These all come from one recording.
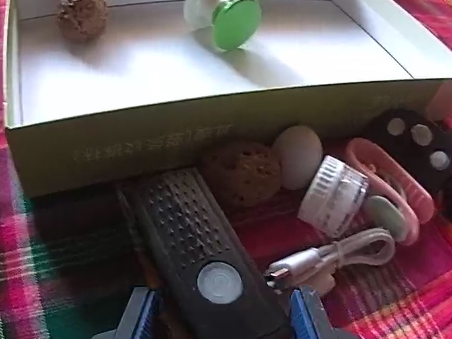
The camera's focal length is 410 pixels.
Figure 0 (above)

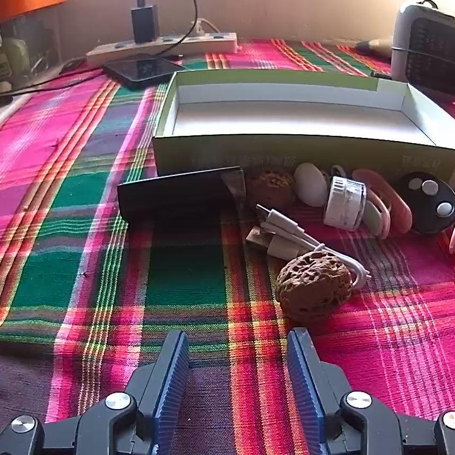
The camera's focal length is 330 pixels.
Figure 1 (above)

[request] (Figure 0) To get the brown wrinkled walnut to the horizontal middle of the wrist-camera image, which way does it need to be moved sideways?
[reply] Right
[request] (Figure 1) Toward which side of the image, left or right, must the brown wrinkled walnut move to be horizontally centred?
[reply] Left
